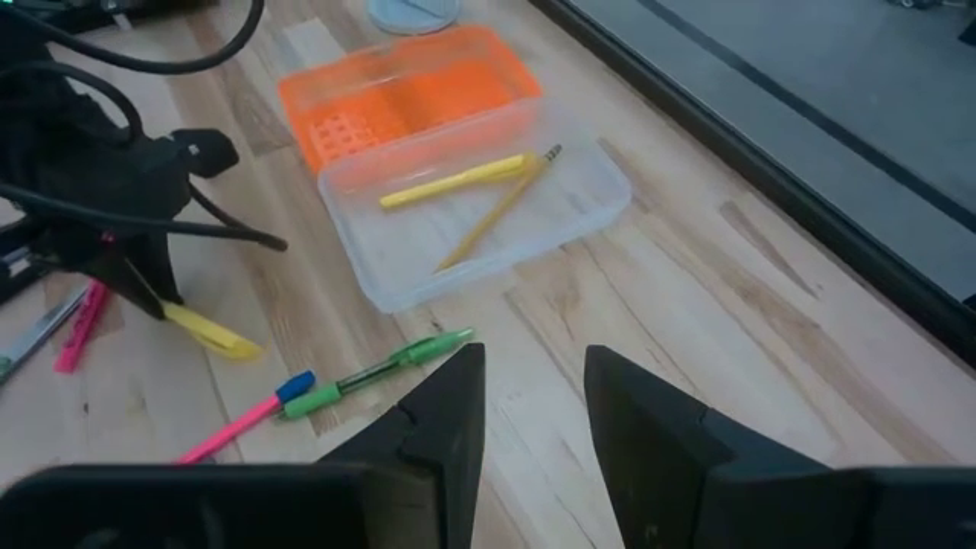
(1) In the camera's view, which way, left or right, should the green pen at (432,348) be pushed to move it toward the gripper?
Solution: Right.
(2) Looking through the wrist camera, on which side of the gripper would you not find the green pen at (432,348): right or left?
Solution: Right.
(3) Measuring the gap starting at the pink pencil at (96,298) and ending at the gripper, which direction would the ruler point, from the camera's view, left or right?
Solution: Right.
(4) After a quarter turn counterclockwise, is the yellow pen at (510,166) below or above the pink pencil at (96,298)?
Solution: Above.
